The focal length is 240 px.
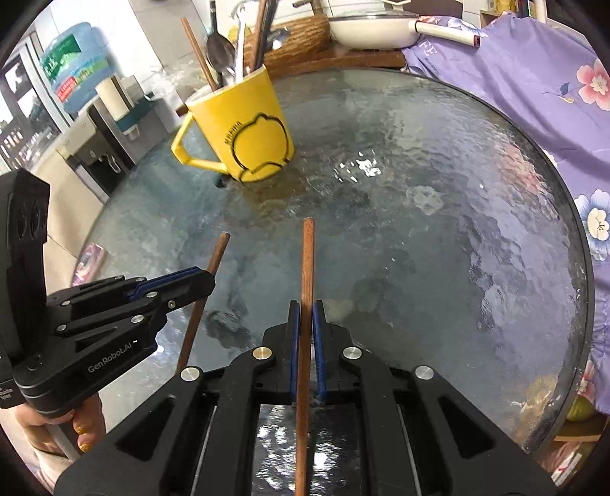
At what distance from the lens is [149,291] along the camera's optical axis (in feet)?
0.38

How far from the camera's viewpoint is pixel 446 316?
12.0 centimetres

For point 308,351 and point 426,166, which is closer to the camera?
point 308,351

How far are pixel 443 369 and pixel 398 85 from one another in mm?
408

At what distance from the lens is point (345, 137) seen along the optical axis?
243 mm

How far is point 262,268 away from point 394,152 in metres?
0.17

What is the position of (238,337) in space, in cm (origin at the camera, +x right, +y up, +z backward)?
(-4.5, -6.2, -14.8)

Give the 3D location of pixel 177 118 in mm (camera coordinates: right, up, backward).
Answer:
(-531, 537, -774)

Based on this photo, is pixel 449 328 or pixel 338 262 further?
pixel 338 262

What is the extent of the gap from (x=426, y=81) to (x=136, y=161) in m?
0.96

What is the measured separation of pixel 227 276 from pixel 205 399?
0.12 metres

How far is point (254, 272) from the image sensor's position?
17.4 cm

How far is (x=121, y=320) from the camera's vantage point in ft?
0.27

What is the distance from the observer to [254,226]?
0.660 ft

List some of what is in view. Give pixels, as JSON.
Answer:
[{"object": "white pan", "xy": [374, 23]}]

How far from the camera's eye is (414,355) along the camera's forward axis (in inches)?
4.49

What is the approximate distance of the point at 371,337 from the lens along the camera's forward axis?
0.13 metres

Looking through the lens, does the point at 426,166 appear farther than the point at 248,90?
Yes
